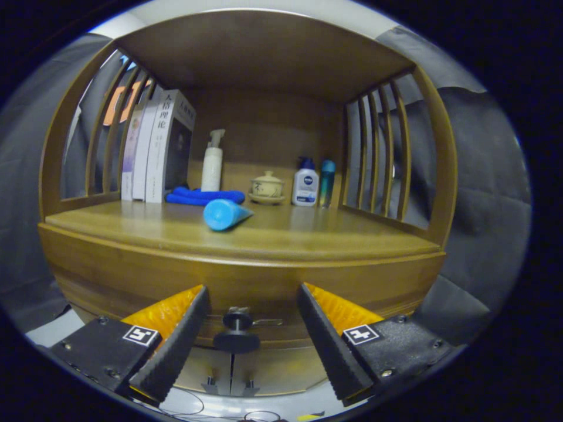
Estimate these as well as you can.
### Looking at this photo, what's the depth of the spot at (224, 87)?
roughly 39.7 centimetres

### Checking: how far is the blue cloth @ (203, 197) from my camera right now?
roughly 32.0 centimetres

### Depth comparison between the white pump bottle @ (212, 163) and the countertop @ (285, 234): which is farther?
the white pump bottle

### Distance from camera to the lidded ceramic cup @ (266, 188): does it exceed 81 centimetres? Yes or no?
no

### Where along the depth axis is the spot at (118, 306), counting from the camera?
roughly 11.3 centimetres

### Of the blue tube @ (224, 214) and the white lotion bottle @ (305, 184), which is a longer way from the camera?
the white lotion bottle

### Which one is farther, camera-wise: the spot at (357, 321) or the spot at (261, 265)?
the spot at (261, 265)

